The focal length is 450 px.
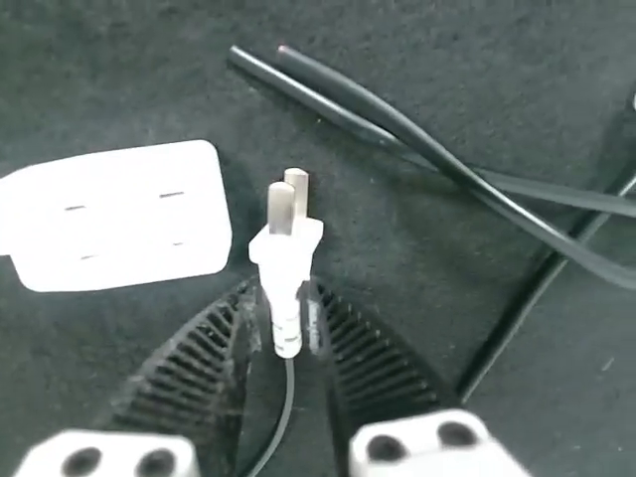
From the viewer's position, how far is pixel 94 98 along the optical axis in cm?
10.8

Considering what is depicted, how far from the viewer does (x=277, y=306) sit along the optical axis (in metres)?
0.122

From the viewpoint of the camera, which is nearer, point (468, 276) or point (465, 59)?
point (465, 59)

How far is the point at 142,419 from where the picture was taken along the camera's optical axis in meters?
0.083

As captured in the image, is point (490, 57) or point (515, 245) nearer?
point (490, 57)

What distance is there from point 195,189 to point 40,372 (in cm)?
8.3

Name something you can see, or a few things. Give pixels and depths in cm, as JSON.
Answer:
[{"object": "white two-prong plug", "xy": [285, 259], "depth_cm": 11.3}, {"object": "white outlet block", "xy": [115, 215], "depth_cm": 10.2}]

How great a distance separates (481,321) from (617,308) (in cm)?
4.7

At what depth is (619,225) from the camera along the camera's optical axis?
0.136 m

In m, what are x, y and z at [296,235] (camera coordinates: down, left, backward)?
(0.001, 0.004, -0.116)

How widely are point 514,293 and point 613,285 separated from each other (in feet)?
0.110

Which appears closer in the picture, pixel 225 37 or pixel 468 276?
pixel 225 37

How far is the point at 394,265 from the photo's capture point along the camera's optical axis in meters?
0.135

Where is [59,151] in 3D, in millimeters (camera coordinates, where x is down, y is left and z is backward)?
(-20, 63, -112)

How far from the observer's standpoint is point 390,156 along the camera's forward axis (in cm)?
12.2

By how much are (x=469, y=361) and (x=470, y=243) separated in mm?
43

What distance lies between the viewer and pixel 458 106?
119mm

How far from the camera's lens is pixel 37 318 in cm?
12.9
